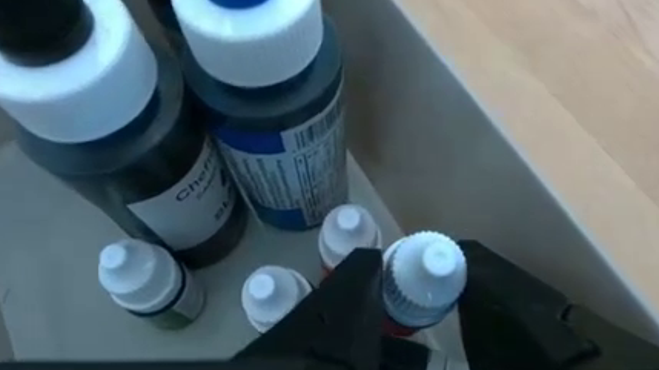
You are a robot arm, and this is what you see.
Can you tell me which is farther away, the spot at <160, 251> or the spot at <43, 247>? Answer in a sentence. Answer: Of the spot at <160, 251> and the spot at <43, 247>, the camera is farther from the spot at <43, 247>.
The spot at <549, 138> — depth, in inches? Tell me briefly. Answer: The spot at <549, 138> is at a depth of 7.2 in.
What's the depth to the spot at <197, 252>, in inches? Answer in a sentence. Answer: The distance from the camera to the spot at <197, 252> is 6.0 in.
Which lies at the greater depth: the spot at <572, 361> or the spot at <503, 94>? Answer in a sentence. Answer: Of the spot at <572, 361> and the spot at <503, 94>, the more distant from the viewpoint is the spot at <503, 94>.
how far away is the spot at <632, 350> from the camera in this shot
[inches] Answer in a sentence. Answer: The range from the camera to the spot at <632, 350> is 2.3 in.
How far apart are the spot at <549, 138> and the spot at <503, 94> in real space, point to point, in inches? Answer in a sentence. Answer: Measured in 3D, the distance from the spot at <549, 138> to the spot at <503, 94> is 1.0 in.
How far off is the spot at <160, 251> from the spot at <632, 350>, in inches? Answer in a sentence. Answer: Taking depth into account, the spot at <632, 350> and the spot at <160, 251> are 4.4 in apart.
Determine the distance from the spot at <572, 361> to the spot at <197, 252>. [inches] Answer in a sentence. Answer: The actual distance between the spot at <572, 361> and the spot at <197, 252> is close to 4.6 in.
